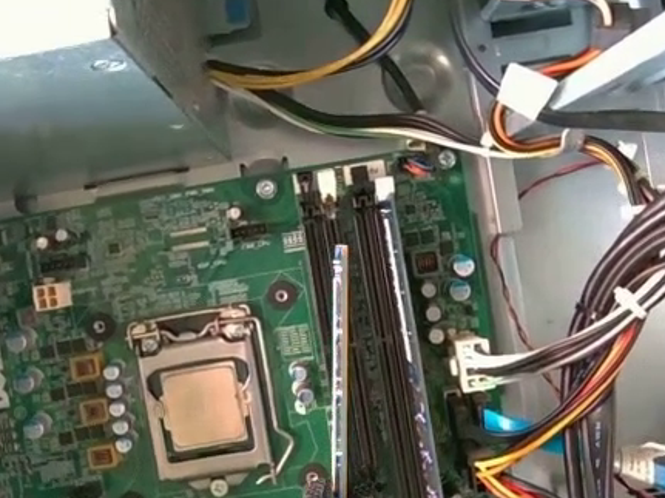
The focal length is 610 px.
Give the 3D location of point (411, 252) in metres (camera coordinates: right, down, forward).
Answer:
(0.031, 0.001, 0.245)

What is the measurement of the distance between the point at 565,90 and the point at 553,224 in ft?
0.332

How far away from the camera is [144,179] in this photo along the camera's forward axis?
251mm

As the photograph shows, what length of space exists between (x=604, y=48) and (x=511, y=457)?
5.23 inches

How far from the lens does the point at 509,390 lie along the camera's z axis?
258 millimetres

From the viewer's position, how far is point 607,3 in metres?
0.181

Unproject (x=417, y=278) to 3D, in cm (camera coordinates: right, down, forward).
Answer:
(3.3, 1.2, 24.5)

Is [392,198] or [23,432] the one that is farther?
[23,432]

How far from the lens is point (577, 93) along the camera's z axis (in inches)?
6.65

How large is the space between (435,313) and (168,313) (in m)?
0.106

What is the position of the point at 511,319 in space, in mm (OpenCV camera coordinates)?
(75, 30, 259)

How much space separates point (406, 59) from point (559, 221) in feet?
0.312

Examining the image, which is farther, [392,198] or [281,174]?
[281,174]

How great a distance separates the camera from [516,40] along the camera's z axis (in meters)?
0.257

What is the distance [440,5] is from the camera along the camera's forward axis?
0.261 meters

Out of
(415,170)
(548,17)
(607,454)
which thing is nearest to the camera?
(607,454)

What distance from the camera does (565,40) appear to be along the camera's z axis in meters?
0.258

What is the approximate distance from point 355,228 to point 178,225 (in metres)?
0.072

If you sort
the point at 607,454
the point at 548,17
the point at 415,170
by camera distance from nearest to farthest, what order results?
the point at 607,454 → the point at 415,170 → the point at 548,17

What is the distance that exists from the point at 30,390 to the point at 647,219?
9.34 inches

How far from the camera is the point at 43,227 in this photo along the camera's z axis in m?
0.244

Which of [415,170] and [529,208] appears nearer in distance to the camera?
[415,170]

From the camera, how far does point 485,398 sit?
0.785 ft
